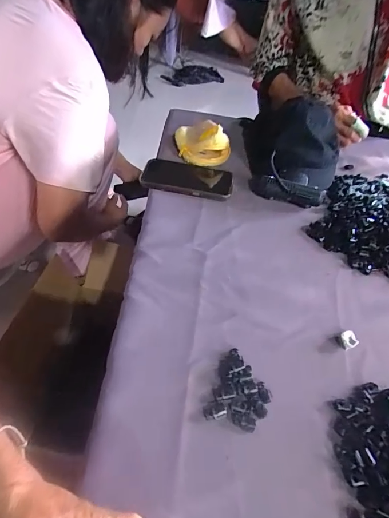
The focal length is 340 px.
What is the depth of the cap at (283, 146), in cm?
60.3
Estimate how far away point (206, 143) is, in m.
0.593
